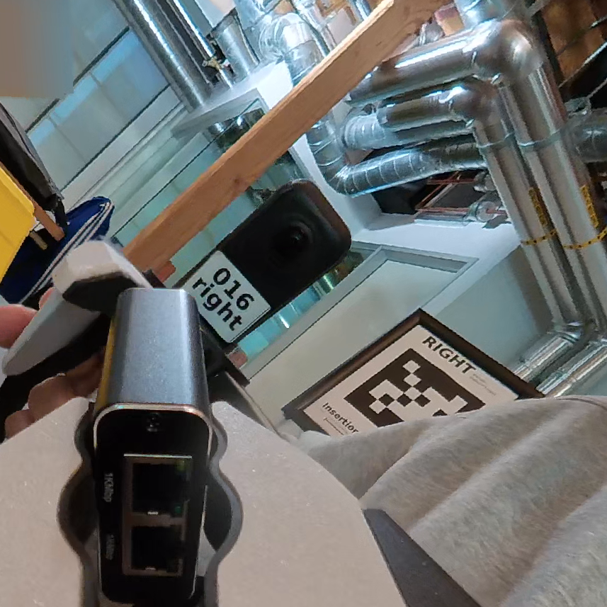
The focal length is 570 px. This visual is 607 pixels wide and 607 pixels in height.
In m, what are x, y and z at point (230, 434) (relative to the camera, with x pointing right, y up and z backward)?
(-0.014, -0.026, -0.109)

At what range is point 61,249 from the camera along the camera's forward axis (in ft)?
6.34

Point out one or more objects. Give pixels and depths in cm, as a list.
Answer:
- switch [146, 509]: 10.1 cm

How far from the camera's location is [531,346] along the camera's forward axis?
3.67 m

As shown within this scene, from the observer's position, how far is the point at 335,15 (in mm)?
4437

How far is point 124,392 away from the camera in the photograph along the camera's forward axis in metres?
0.10

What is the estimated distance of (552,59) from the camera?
3363mm

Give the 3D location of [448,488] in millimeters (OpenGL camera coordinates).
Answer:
(93, -125, -390)

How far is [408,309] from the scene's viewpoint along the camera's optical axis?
392.9 cm

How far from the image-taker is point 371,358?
40.43 inches

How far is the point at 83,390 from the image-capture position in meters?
0.22

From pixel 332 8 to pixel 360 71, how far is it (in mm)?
1449
